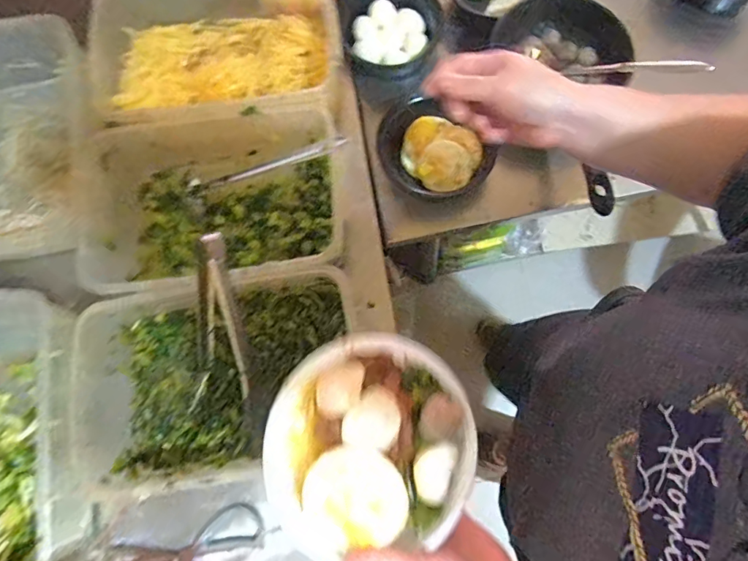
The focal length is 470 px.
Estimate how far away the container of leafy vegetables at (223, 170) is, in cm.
62.9
